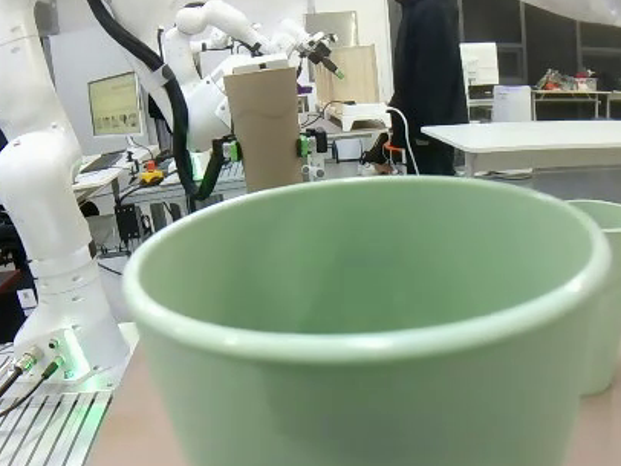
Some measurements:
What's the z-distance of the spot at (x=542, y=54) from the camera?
The camera is 481.2 centimetres from the spot at (x=542, y=54).
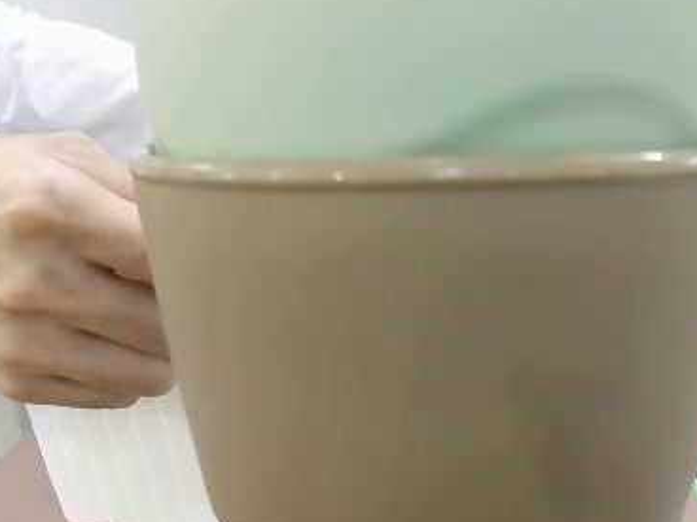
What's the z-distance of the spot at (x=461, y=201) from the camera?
The camera is 5.6 centimetres from the spot at (x=461, y=201).
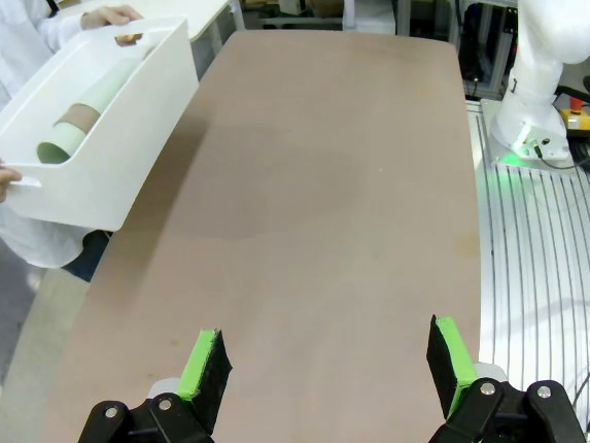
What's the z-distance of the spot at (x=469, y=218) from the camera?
The camera is 55.4 centimetres from the spot at (x=469, y=218).
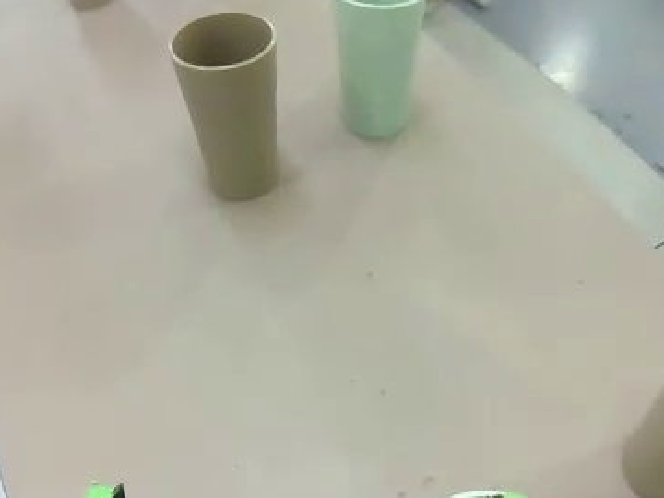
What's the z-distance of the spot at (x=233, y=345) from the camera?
The camera is 52.7 centimetres from the spot at (x=233, y=345).
